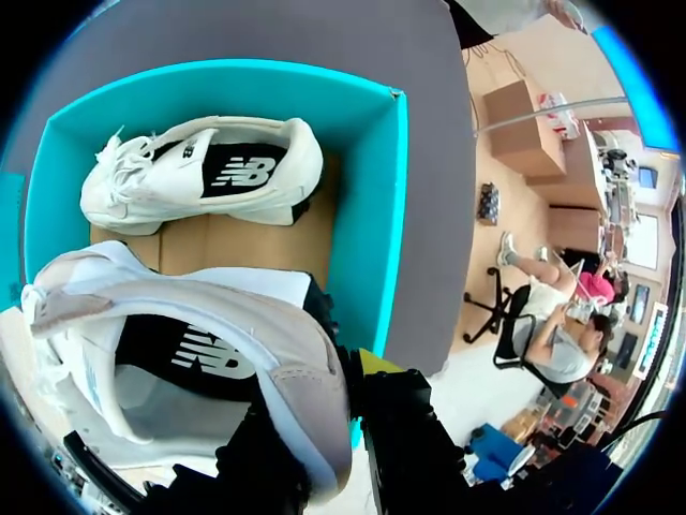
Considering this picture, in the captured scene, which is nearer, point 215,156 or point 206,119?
point 206,119

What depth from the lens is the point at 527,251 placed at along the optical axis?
1550 mm

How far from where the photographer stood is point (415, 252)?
0.305m

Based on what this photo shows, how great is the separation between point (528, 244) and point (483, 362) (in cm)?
114.1

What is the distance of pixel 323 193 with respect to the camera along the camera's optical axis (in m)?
0.253

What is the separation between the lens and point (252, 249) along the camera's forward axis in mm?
239

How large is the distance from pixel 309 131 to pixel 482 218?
1461 millimetres

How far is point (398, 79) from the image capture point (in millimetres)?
260

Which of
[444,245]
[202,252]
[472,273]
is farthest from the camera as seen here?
[472,273]

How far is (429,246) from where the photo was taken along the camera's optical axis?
1.020 feet

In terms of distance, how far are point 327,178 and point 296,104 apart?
0.110 meters

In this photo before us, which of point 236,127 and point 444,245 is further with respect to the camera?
point 444,245

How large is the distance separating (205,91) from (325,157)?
0.158m

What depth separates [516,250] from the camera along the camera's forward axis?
1.478 m

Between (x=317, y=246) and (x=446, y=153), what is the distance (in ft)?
0.813

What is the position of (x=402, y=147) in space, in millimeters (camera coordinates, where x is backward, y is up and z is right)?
(-128, 74, 39)

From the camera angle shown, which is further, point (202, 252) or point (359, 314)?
point (202, 252)

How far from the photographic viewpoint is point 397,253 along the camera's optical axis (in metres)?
0.137

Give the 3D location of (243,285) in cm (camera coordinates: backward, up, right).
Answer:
(-11.1, -1.2, -5.1)

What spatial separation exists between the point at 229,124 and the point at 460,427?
2.805 meters

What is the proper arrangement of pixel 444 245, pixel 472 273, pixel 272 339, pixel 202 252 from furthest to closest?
pixel 472 273 → pixel 444 245 → pixel 202 252 → pixel 272 339

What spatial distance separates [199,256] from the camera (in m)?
0.222

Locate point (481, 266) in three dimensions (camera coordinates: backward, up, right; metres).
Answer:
(-1.358, -0.026, 0.974)
